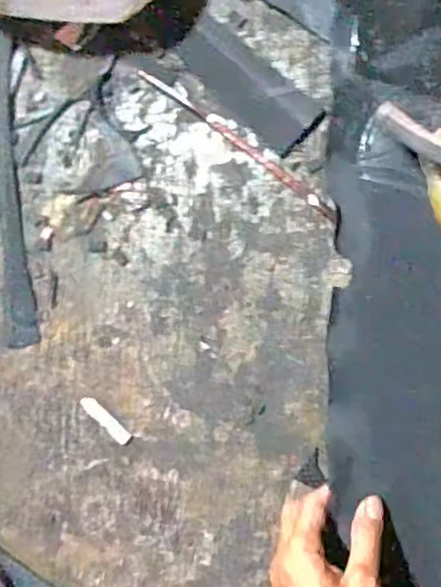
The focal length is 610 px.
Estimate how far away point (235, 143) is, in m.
0.489
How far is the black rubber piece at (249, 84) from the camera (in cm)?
49.0
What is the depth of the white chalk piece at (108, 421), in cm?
49.8
